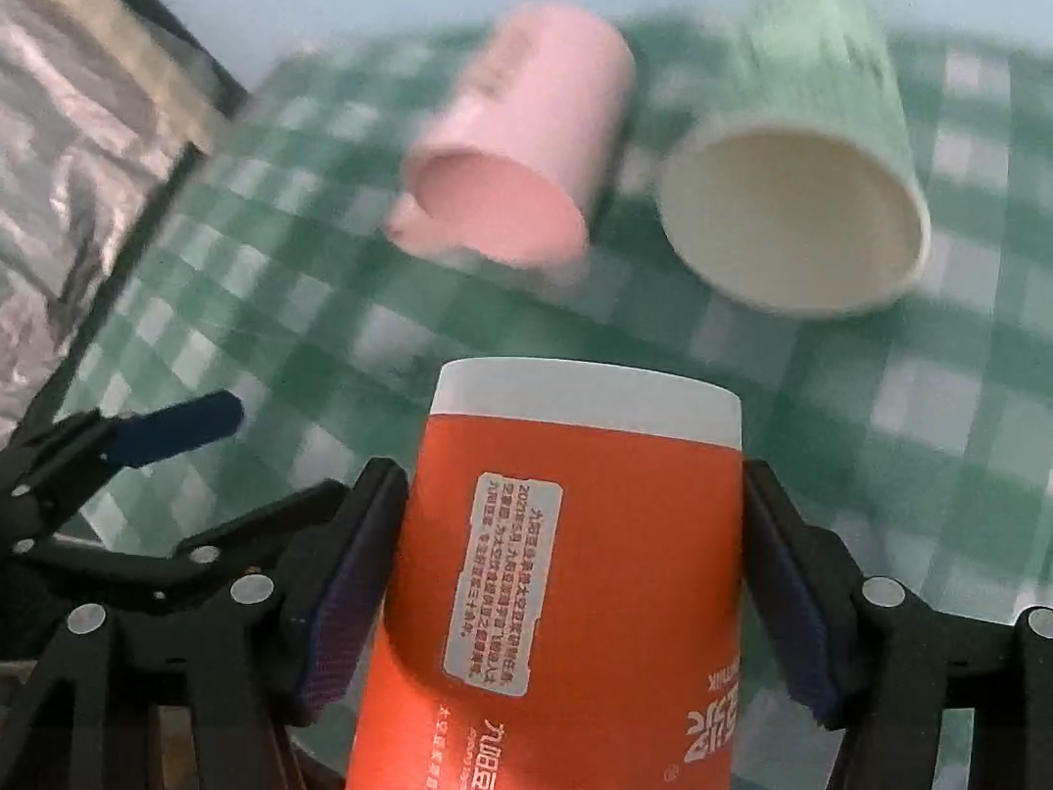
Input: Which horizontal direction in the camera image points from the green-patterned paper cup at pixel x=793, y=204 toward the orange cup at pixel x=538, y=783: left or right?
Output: left
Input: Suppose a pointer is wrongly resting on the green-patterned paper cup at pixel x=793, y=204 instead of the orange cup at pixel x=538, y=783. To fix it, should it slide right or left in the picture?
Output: left
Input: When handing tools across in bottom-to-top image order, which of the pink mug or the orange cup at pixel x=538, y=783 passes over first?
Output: the orange cup
